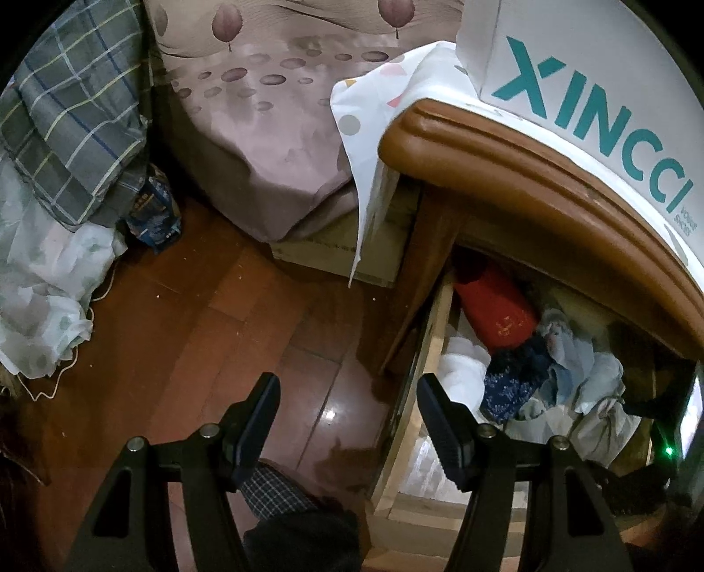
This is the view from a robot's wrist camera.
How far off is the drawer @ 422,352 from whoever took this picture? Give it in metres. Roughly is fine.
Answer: Its depth is about 0.22 metres.
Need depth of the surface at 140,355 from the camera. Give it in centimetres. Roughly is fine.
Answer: Roughly 53 centimetres.
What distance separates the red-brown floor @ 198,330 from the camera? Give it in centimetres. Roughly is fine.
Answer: 56 centimetres.
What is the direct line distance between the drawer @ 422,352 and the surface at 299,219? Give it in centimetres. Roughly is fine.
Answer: Straight line: 33 centimetres.
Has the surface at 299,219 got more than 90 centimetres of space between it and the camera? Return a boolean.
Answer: false
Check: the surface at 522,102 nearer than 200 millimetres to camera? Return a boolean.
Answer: true
